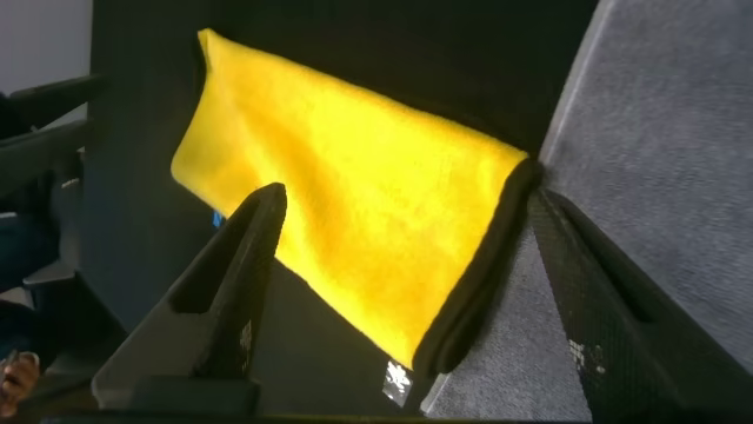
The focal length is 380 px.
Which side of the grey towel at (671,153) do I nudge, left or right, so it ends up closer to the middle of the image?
right
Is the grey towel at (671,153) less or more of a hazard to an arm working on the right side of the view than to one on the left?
more
